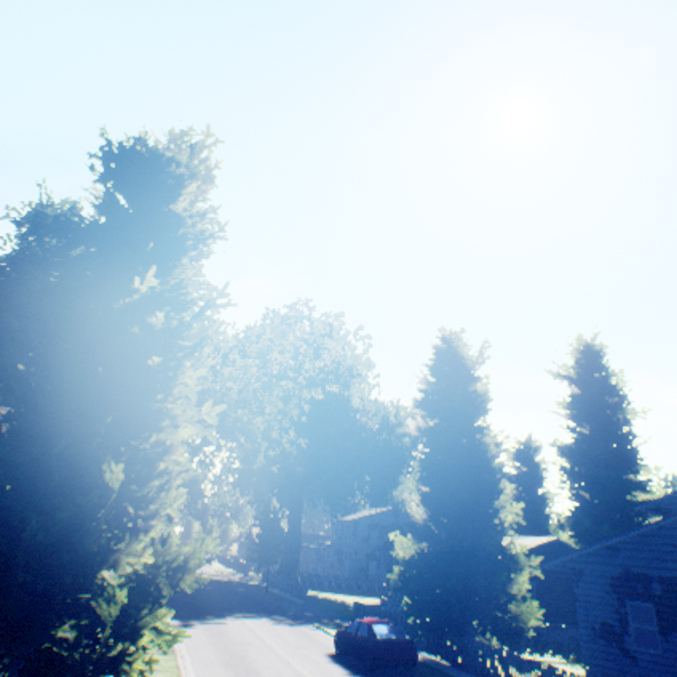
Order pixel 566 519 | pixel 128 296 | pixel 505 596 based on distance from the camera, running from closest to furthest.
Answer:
pixel 128 296 < pixel 505 596 < pixel 566 519

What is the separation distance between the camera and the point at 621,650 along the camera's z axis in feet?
70.9

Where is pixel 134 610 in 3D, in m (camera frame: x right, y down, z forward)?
(-4.92, 6.42, 13.13)

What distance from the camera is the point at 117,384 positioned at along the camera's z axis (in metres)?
13.0

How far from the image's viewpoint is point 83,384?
12229mm

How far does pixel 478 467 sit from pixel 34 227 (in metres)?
34.7

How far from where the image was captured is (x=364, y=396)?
57654 mm

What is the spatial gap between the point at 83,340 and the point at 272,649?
18.7m

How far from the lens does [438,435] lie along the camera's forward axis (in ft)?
93.0

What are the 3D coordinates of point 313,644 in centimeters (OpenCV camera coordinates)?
(-127, 1462, 2705)

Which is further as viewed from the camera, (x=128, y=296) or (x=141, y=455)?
(x=128, y=296)

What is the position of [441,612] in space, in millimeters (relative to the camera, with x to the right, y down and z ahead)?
(4535, 11952, 24698)

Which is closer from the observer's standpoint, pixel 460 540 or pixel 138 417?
pixel 138 417

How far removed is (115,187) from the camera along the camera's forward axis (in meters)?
14.9

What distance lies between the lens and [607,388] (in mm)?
49080

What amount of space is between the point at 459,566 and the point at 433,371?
956cm

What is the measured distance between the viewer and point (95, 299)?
40.8 feet

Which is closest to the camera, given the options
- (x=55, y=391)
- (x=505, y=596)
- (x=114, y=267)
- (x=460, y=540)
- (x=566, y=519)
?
(x=55, y=391)

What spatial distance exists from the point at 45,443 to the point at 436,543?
19674 mm

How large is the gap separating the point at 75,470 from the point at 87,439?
796 millimetres

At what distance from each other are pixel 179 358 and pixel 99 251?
3.93 meters

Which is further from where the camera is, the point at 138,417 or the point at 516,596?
the point at 516,596

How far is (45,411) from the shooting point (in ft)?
40.7
